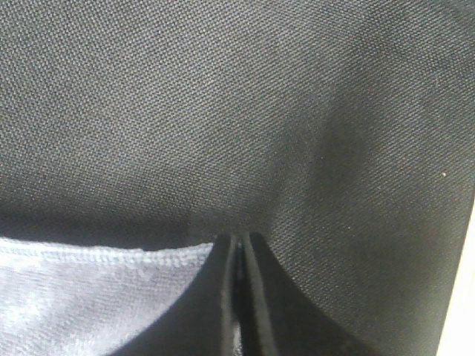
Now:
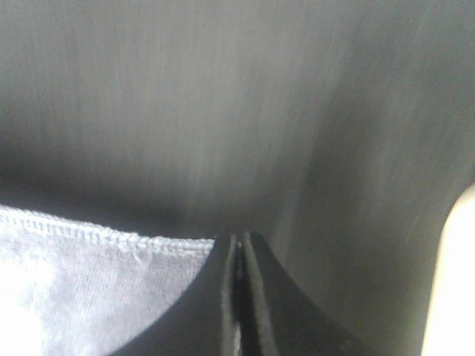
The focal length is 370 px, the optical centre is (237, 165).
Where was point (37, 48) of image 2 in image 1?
out of view
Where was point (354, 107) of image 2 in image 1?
out of view
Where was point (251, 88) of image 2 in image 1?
out of view
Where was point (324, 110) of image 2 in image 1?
out of view
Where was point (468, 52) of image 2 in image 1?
out of view
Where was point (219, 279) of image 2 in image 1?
on the gripper
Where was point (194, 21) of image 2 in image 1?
out of view
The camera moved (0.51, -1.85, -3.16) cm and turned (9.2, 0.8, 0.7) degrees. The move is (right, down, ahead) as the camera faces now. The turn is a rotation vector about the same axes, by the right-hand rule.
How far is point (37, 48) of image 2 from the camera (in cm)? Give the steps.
In image 1: out of view, so can't triangulate
Depth by eye ≈ 19.7 cm
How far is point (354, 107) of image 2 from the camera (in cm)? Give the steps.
In image 1: out of view, so can't triangulate
Depth by eye ≈ 22.3 cm
